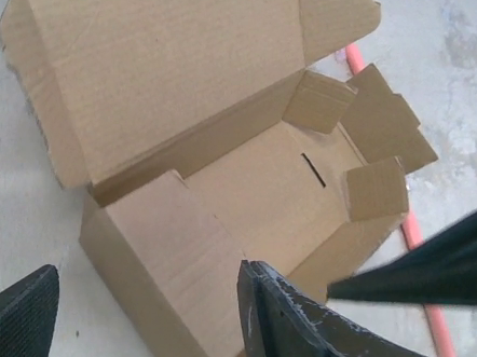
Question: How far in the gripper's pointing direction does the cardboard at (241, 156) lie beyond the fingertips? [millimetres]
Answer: Close to 150 millimetres.

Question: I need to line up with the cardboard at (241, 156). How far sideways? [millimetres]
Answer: 50 millimetres to the right.

